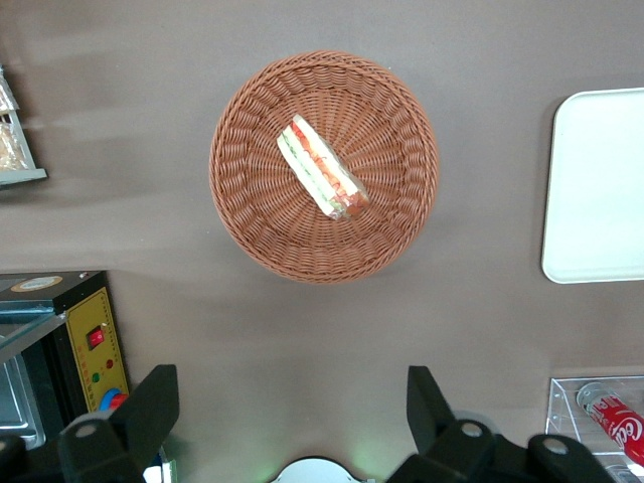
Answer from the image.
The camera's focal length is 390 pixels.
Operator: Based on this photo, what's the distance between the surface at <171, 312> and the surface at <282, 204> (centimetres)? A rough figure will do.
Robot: 26 centimetres
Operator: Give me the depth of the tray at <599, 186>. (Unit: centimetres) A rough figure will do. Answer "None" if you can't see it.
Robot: 54 centimetres
